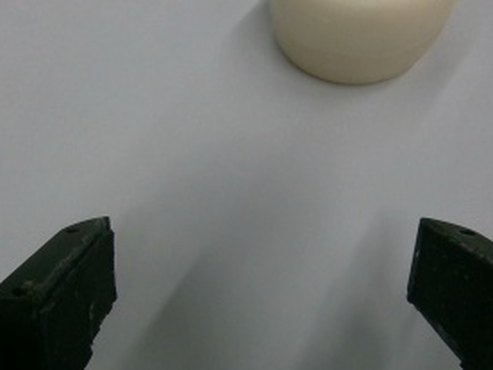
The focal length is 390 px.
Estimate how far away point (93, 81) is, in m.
0.168
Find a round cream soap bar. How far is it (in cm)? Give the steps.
Pixel: (352, 40)
Edge pixels: (277, 42), (431, 42)
Span in pixels = 431 − 277 = 154 px
Real span ≈ 5.4 cm
Depth = focal length × real span ÷ span in pixels = 390 × 5.4 ÷ 154 = 13.7 cm
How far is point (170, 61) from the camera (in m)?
0.169
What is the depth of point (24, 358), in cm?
6.4
